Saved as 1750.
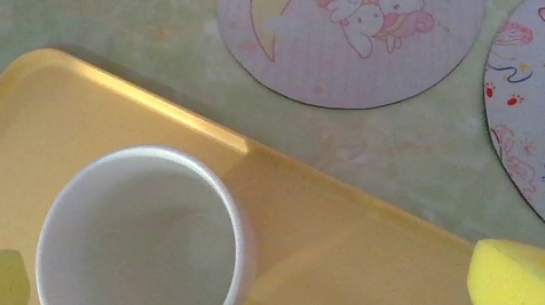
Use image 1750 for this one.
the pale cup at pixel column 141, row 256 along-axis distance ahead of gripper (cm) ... 12
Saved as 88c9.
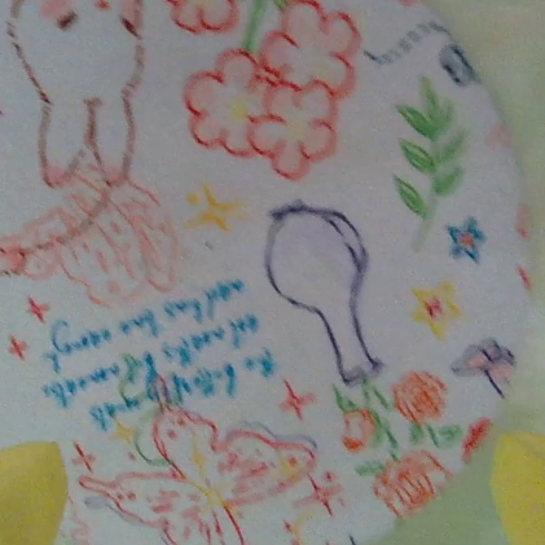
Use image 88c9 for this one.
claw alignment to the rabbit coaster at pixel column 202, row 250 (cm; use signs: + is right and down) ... [-2, -2]
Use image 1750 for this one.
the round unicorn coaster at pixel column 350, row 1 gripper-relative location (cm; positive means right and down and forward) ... [7, 0, 24]
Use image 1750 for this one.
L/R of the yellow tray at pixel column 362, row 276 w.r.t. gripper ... right
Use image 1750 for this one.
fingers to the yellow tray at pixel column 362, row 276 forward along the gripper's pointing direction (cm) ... 11
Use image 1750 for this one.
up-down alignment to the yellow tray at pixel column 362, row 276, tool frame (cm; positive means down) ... 12
